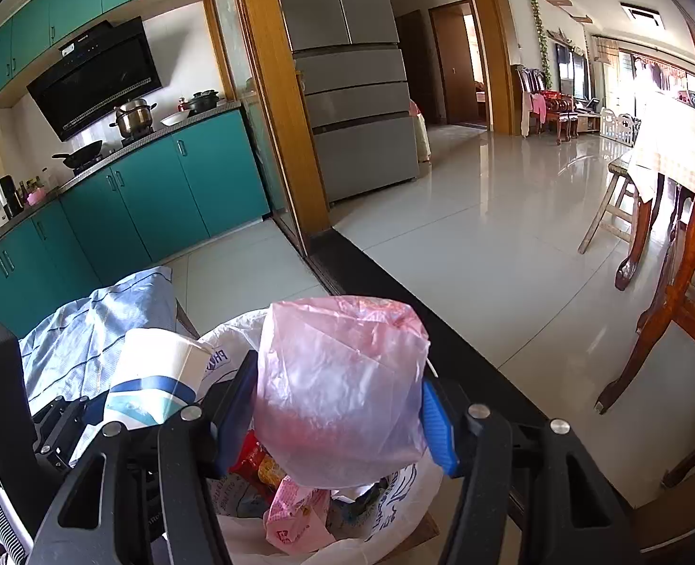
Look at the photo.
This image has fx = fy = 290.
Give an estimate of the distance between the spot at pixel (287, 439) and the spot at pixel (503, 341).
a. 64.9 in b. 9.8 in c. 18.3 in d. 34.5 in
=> d
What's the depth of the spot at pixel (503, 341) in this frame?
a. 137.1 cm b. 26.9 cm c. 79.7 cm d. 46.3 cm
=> c
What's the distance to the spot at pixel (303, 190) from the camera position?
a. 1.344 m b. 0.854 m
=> a
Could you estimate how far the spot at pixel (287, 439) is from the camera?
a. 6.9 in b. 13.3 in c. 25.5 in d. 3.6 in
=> d
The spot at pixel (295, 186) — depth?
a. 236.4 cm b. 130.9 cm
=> b
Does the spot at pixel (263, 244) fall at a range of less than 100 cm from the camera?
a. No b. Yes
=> a
